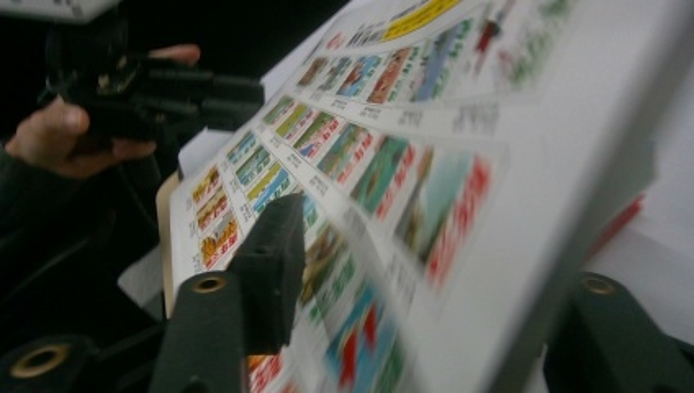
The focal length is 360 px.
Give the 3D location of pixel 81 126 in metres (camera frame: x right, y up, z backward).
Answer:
(-0.177, 0.048, -0.236)

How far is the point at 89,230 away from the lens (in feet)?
1.126

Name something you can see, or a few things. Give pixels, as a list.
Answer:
- white book [393,148]

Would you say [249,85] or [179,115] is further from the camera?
[249,85]

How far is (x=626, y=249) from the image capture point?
0.466 ft

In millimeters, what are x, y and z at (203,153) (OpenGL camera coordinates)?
(-161, 51, -403)

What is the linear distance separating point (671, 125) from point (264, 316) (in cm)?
19.8

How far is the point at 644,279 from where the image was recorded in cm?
13.3

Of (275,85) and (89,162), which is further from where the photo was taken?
(275,85)

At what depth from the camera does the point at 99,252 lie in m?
0.346

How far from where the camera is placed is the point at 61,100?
9.24 inches

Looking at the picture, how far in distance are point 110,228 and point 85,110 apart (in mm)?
170

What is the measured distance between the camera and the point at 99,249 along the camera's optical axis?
0.344 meters

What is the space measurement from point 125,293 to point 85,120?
0.890ft

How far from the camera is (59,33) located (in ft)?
0.711

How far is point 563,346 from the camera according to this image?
62 millimetres

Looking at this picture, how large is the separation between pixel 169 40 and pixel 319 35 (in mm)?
376

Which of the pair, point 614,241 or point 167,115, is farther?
point 167,115
